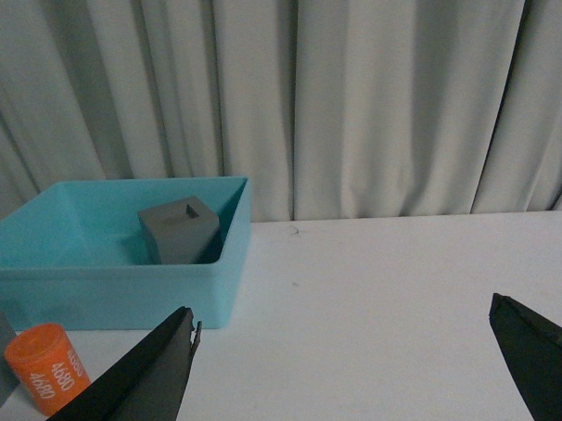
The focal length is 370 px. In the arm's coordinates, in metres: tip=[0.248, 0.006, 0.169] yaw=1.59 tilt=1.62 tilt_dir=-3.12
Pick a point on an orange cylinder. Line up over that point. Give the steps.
Orange cylinder: at (44, 366)
Going straight down, the gripper lands: below the picture
Offset right in the picture ~ -0.237 m
Offset up in the picture ~ 0.150 m
Picture right, in the arm's axes = (cos(yaw), sin(yaw)) = (cos(1.59), sin(1.59)) = (-0.019, 1.000)
Picture up, in the arm's axes = (-sin(yaw), cos(yaw)) = (-1.000, -0.019)
Move = offset right * picture right + offset up * picture up = -0.237 * (-0.019, 1.000) + 0.150 * (-1.000, -0.019) = (-0.145, -0.240) m
Goal = tip + move = (0.248, 0.006) + (-0.145, -0.240) = (0.103, -0.234) m
Length of the move = sqrt((-0.145)**2 + (-0.240)**2) = 0.280 m
Already lined up (within 0.02 m)? 0.280 >= 0.02, so no
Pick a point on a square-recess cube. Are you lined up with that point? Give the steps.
Square-recess cube: at (178, 232)
Going straight down, the gripper lands: below the picture
Offset right in the picture ~ -0.167 m
Offset up in the picture ~ 0.341 m
Picture right, in the arm's axes = (cos(yaw), sin(yaw)) = (cos(1.59), sin(1.59)) = (-0.019, 1.000)
Picture up, in the arm's axes = (-sin(yaw), cos(yaw)) = (-1.000, -0.019)
Move = offset right * picture right + offset up * picture up = -0.167 * (-0.019, 1.000) + 0.341 * (-1.000, -0.019) = (-0.338, -0.173) m
Goal = tip + move = (0.248, 0.006) + (-0.338, -0.173) = (-0.090, -0.167) m
Length of the move = sqrt((-0.338)**2 + (-0.173)**2) = 0.380 m
Lined up (within 0.02 m)? 0.380 >= 0.02, so no
